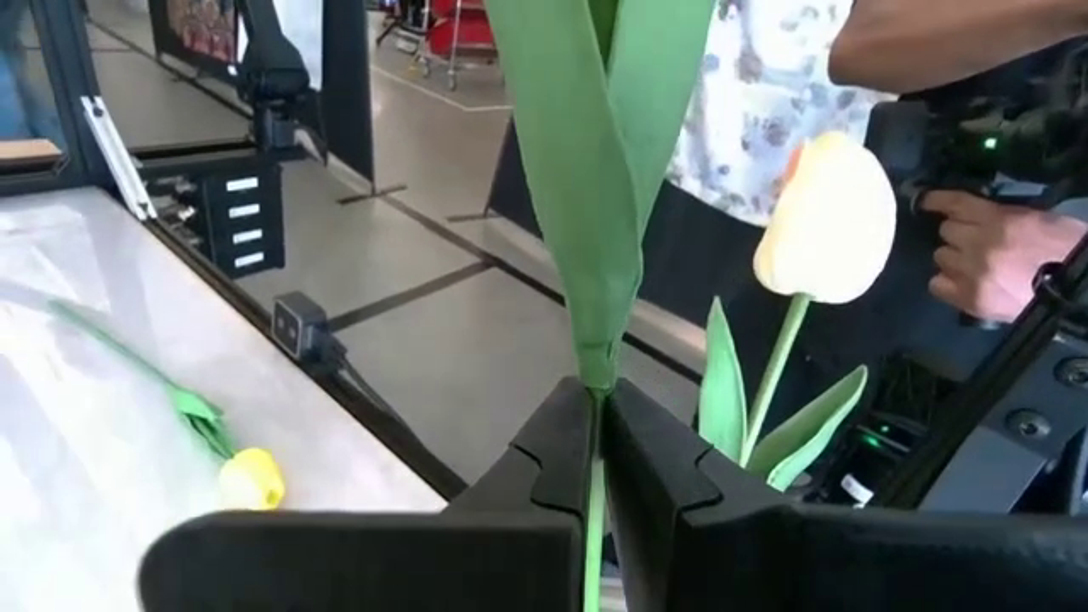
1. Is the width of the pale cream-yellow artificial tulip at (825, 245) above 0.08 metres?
Nope
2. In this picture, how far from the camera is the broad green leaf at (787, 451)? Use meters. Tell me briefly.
Maybe 0.181 metres.
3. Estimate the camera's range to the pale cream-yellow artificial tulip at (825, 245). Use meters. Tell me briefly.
Around 0.152 metres.
